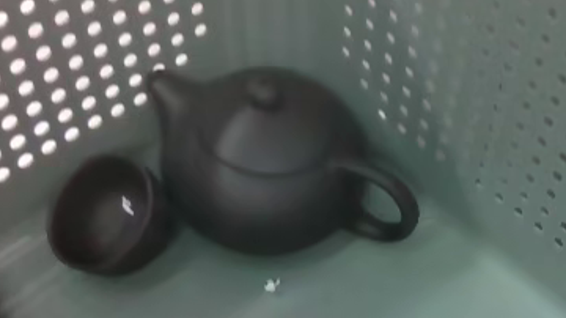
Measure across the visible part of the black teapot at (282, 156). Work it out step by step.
Real size ~ 7.5 cm
Opposite edges: (280, 69), (286, 251)
Size in pixels = sqrt((286 - 280)**2 + (251 - 69)**2) = 182 px
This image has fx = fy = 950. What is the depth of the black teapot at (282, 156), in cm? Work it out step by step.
Depth = focal length * real size / size in pixels = 950 * 7.5 / 182 = 39.1 cm
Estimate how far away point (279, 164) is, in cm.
38.0
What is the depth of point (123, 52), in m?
0.367
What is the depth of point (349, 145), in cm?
39.9
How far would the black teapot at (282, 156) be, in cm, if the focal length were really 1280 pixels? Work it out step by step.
Depth = focal length * real size / size in pixels = 1280 * 7.5 / 182 = 52.7 cm
